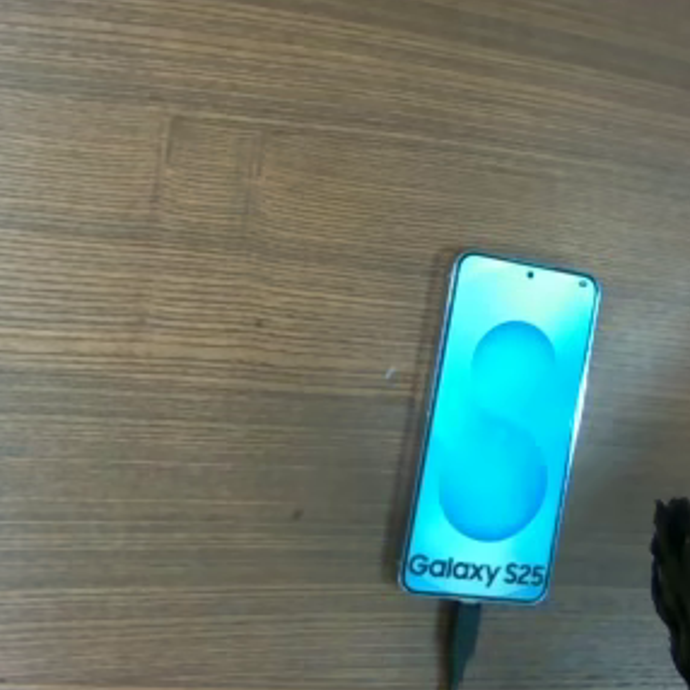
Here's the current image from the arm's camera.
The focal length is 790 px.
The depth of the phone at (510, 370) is 0.335 m.
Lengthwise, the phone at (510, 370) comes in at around 0.145 m.
